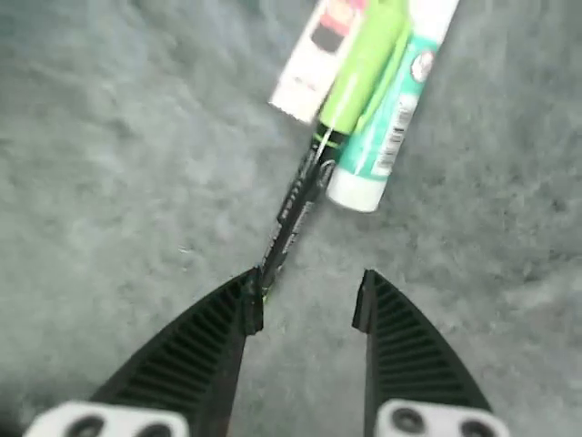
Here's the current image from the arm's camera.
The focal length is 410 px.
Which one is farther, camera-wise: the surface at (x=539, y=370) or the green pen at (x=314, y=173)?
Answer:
Farther: the surface at (x=539, y=370)
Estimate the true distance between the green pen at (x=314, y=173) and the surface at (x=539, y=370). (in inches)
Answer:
About 5.8 in apart.
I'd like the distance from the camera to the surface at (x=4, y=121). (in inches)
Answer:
Close to 5.9 in.
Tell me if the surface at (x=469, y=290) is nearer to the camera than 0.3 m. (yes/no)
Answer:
Yes.
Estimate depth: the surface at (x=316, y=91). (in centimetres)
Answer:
I'd say 13.2 cm.
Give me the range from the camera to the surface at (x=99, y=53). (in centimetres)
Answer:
14.1 cm or so.
